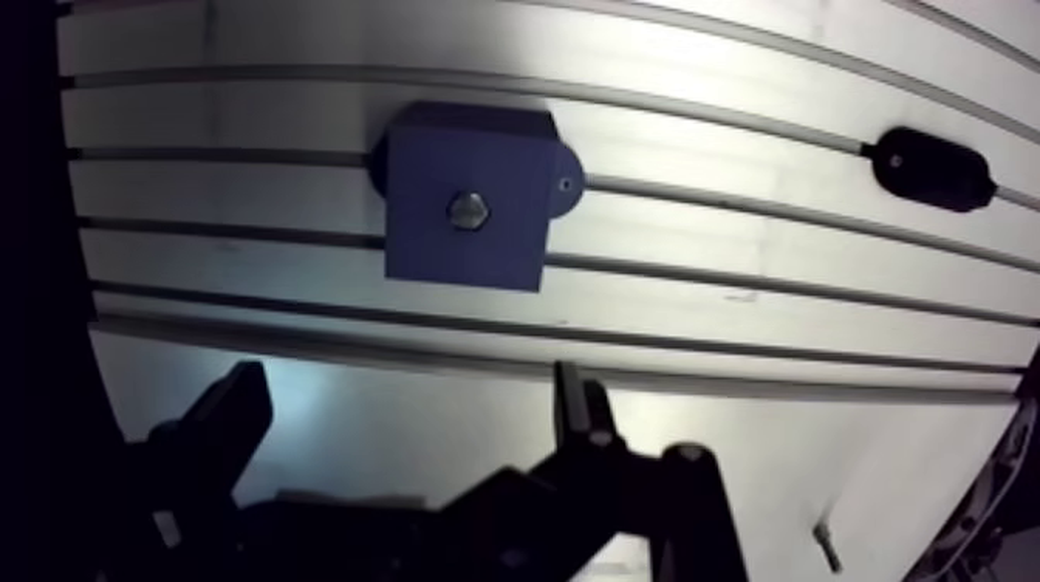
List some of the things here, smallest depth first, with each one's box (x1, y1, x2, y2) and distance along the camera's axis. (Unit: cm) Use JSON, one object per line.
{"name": "blue block", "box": [376, 102, 583, 291], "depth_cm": 25.2}
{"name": "metal hex bolt", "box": [449, 192, 491, 231], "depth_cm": 26.1}
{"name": "black oval plastic part", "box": [864, 127, 997, 212], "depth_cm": 29.9}
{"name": "dark metal screw", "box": [812, 522, 843, 574], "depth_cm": 45.5}

